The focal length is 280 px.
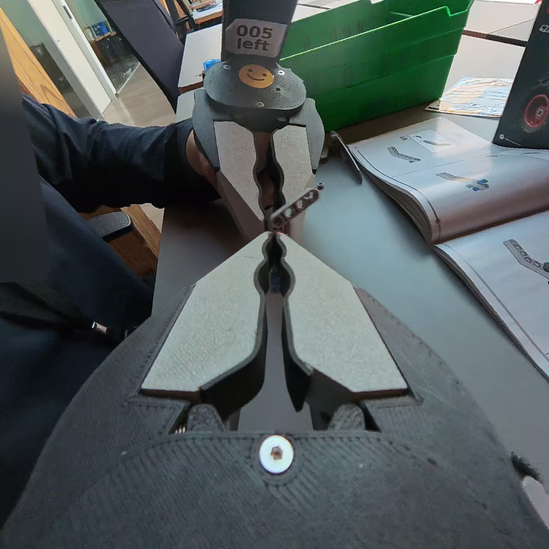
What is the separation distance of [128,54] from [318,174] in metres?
6.412

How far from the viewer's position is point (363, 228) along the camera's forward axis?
0.251 m

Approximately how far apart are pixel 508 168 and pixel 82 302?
0.388 metres

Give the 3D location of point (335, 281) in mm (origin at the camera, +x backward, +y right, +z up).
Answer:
(-100, 22, -2)

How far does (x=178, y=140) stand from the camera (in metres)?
0.292

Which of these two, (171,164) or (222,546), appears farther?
(171,164)

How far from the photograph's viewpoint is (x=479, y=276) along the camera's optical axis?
18.7 cm

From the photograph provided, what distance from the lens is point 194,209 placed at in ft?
1.096

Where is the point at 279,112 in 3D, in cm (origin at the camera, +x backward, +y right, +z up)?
(-19.2, 0.3, 11.5)

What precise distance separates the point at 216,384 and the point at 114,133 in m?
0.386

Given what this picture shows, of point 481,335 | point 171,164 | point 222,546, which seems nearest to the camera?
point 222,546

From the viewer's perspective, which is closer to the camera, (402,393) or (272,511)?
(272,511)

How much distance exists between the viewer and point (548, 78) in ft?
0.698

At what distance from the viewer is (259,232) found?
16.2 centimetres

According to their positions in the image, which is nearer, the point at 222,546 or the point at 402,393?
the point at 222,546

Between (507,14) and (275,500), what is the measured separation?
862 mm

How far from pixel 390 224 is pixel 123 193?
32.4 cm

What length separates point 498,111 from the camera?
32.0 centimetres

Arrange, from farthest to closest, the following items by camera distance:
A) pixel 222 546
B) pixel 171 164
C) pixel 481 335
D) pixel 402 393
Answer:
pixel 171 164 → pixel 481 335 → pixel 402 393 → pixel 222 546

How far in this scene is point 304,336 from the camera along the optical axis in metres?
0.079

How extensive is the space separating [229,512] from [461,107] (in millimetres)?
458

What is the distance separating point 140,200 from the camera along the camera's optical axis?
362 mm

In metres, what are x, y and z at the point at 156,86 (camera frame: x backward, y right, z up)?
(-4.020, -1.752, 2.808)
